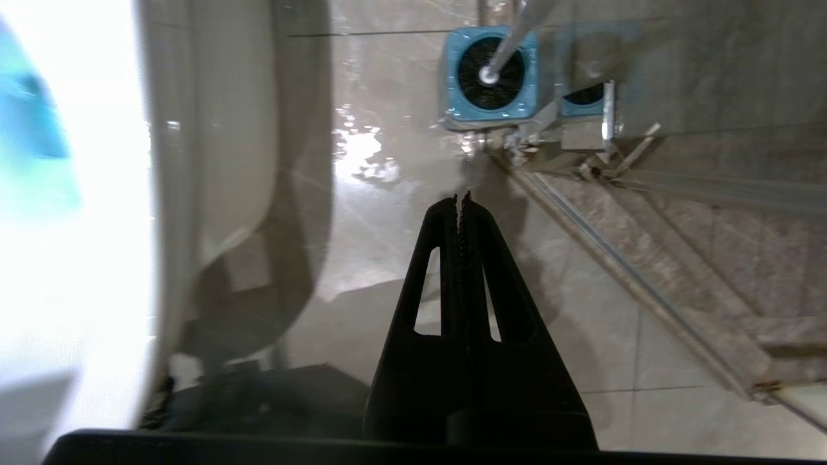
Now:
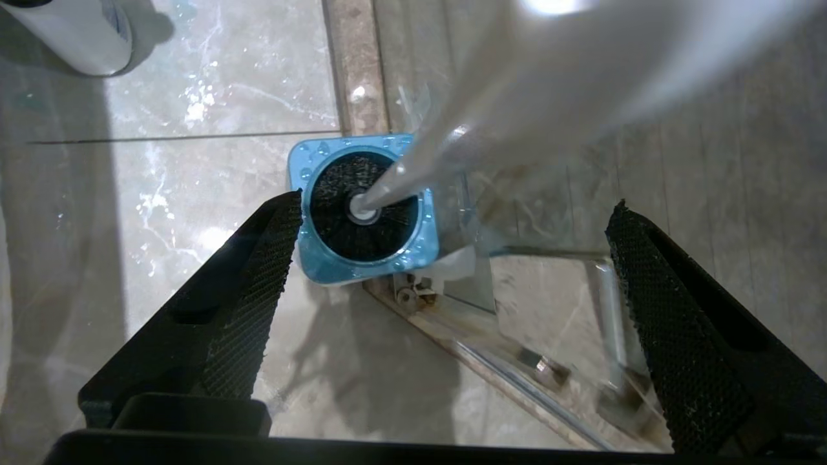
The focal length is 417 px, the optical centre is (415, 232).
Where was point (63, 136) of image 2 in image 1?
[305, 31]
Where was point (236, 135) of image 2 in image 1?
[406, 32]
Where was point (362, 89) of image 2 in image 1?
out of view
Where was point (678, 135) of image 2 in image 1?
[803, 35]
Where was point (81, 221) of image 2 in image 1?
[312, 87]
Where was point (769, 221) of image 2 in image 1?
out of view
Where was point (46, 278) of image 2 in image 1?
[294, 122]
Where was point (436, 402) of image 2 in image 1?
[528, 243]
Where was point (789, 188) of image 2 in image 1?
out of view
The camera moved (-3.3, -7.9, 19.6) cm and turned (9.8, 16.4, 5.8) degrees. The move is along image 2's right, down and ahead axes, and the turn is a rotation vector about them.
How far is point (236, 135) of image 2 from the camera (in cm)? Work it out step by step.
Same point in image 1: (406, 32)
Lens distortion: small
With the camera's turn undone = (406, 32) rotated by (-9.8, -16.4, -5.8) degrees = (270, 114)
Shift in x = 270 - 236 = 34 px
Pixels from centre = 270 - 415 = -145 px
Depth = (focal length * move right - pixels from centre * move ahead) / shift = (417 * (-3.3) - (-145) * 19.6) / 34 = (-1376.1 - (-2842)) / 34 = 1465.9 / 34 = 43.1 cm
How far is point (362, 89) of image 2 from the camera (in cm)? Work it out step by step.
Same point in image 1: out of view, so can't triangulate
Depth by eye: about 42.9 cm
